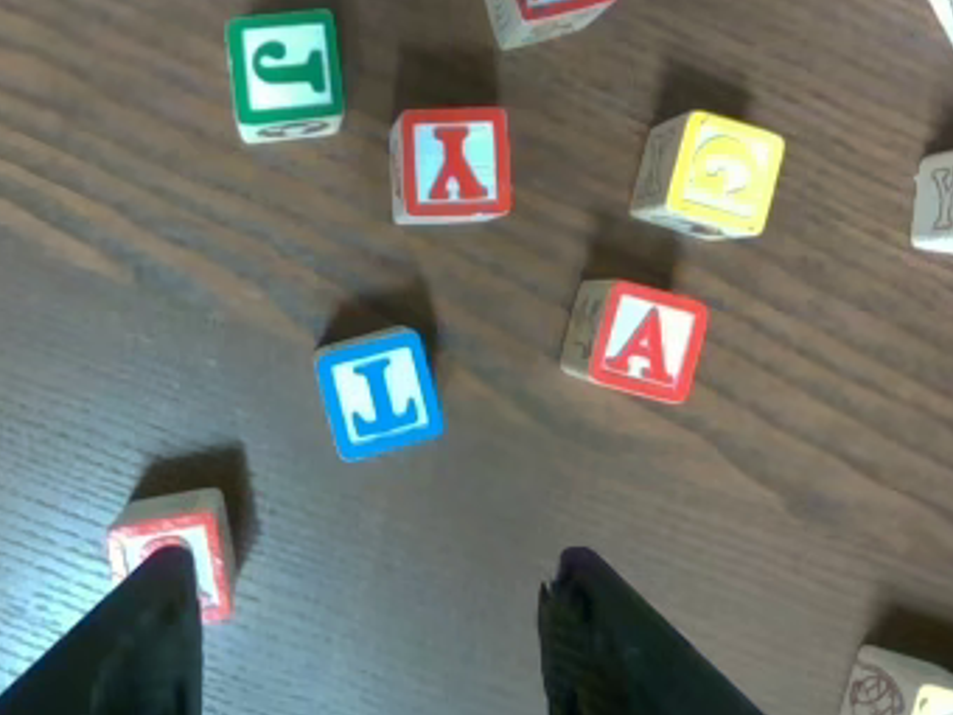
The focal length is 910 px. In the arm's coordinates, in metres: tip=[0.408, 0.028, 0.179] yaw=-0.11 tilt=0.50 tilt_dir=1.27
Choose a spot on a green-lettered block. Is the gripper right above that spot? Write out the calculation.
Green-lettered block: at (281, 43)
Going straight down, the gripper lands at: (299, 408)
Error right in the picture ≈ -0.007 m
Error up in the picture ≈ 0.104 m
Picture right, in the arm's axes = (cos(yaw), sin(yaw)) = (cos(-0.11), sin(-0.11)) = (0.994, -0.110)
Picture up, in the arm's axes = (-sin(yaw), cos(yaw)) = (0.110, 0.994)
Move = error right × picture right + error up × picture up = -0.007 × (0.994, -0.110) + 0.104 × (0.110, 0.994) = (0.004, 0.104) m
New position = tip + move = (0.408, 0.028) + (0.004, 0.104) = (0.412, 0.132) m
Distance to move = √(0.004² + 0.104²) = 0.104 m
Lined up (within 0.02 m)? 0.104 ≥ 0.02, so no
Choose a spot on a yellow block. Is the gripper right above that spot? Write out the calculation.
Yellow block: at (730, 155)
Going straight down, the gripper lands at: (299, 408)
Error right in the picture ≈ 0.120 m
Error up in the picture ≈ 0.076 m
Picture right, in the arm's axes = (cos(yaw), sin(yaw)) = (cos(-0.11), sin(-0.11)) = (0.994, -0.110)
Picture up, in the arm's axes = (-sin(yaw), cos(yaw)) = (0.110, 0.994)
Move = error right × picture right + error up × picture up = 0.120 × (0.994, -0.110) + 0.076 × (0.110, 0.994) = (0.128, 0.062) m
New position = tip + move = (0.408, 0.028) + (0.128, 0.062) = (0.536, 0.090) m
Distance to move = √(0.128² + 0.062²) = 0.142 m
Lined up (within 0.02 m)? 0.142 ≥ 0.02, so no
